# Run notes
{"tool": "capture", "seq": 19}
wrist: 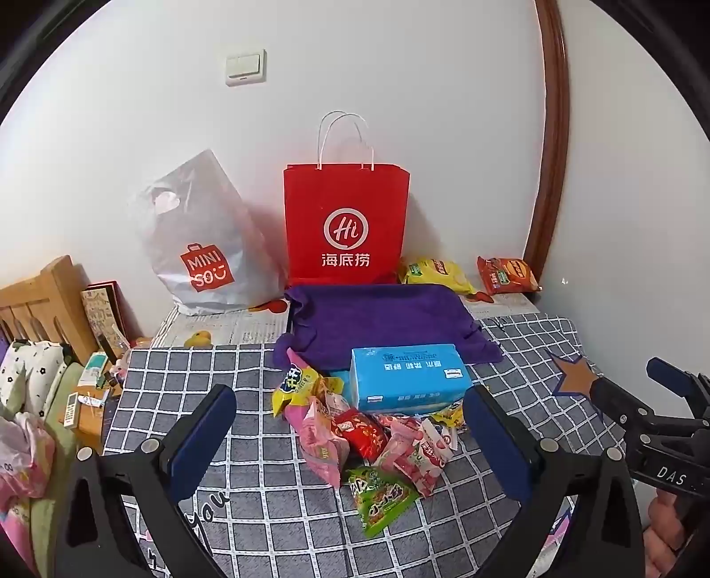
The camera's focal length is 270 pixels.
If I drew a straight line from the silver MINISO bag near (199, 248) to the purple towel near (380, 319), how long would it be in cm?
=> 36.8 centimetres
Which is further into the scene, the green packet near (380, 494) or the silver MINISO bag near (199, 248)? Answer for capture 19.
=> the silver MINISO bag
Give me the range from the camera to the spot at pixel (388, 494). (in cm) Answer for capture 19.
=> 22.6 centimetres
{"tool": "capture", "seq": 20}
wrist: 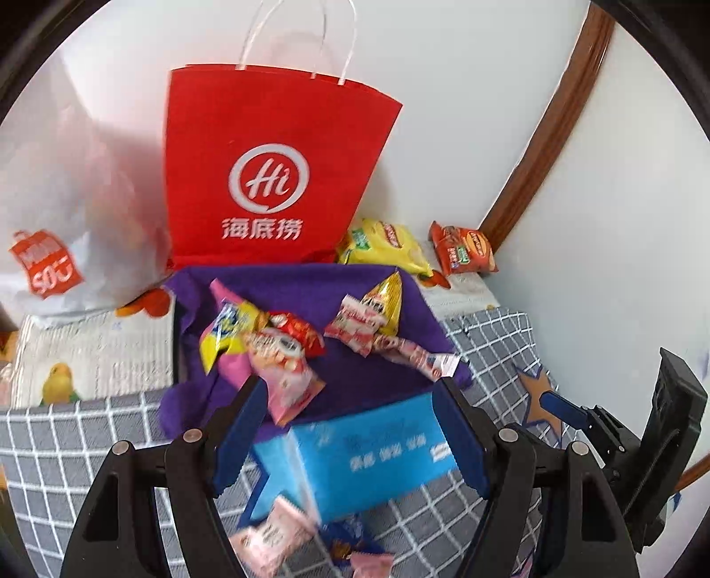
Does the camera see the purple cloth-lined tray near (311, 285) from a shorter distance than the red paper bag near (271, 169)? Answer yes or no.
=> no
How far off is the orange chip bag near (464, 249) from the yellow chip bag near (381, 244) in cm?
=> 22.6 centimetres
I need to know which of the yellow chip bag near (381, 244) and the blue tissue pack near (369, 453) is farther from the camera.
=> the yellow chip bag
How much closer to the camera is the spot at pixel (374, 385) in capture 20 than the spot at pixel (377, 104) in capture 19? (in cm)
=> 15.3 centimetres
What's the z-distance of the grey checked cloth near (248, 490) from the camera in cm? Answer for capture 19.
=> 24.2 centimetres
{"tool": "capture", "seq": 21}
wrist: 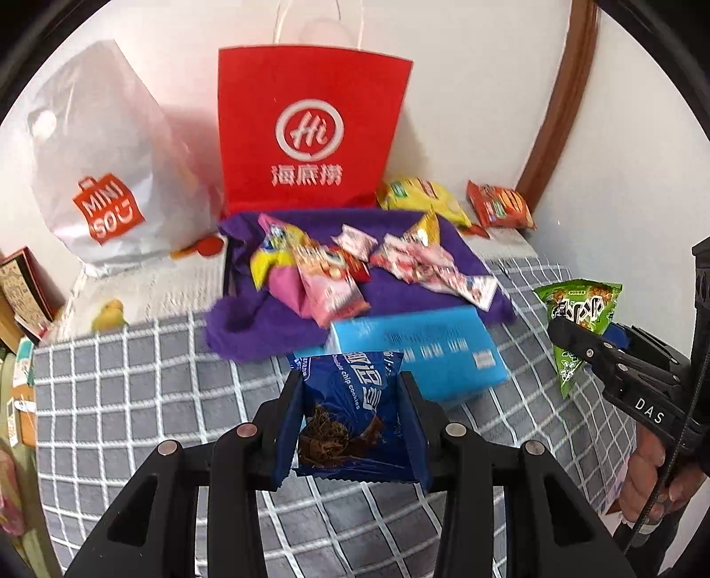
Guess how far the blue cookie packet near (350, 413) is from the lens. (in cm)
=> 10.7 centimetres
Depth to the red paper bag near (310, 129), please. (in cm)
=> 28.2 centimetres
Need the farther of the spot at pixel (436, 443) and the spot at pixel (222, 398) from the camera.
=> the spot at pixel (222, 398)
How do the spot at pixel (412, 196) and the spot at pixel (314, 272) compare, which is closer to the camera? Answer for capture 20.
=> the spot at pixel (314, 272)
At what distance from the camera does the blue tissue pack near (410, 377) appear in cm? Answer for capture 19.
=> 33.1 centimetres
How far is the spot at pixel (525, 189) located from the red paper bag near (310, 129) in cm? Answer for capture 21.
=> 59.1 centimetres
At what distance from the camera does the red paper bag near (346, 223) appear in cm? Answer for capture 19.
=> 49.5 centimetres
